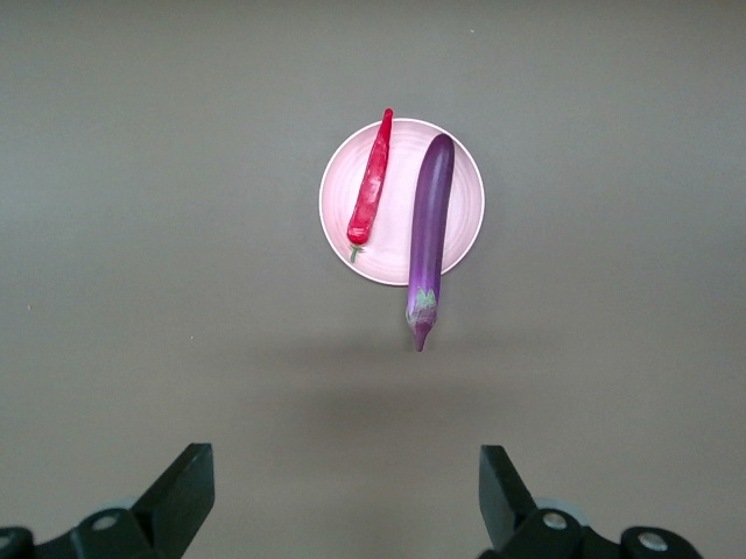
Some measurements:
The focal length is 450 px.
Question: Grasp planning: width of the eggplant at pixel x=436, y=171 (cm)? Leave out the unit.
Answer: 3.6

